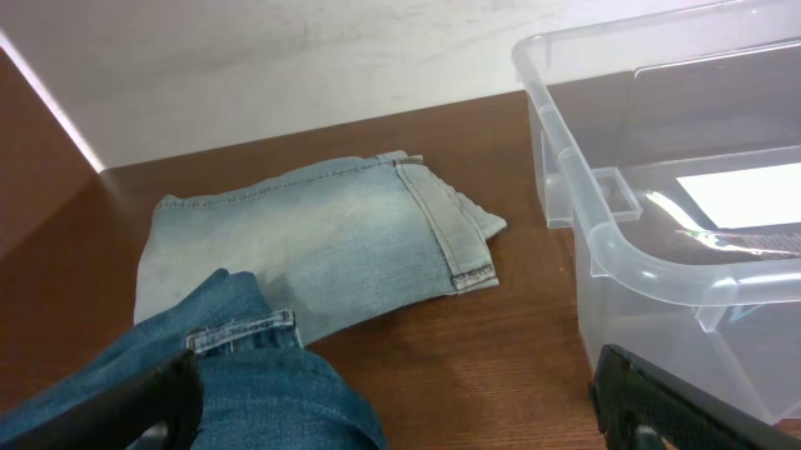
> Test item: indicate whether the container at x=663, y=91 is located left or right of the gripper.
right
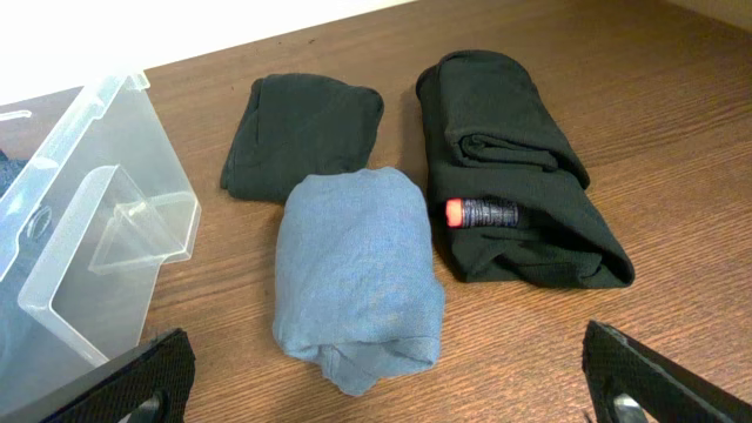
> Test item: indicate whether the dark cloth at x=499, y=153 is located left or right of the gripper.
right
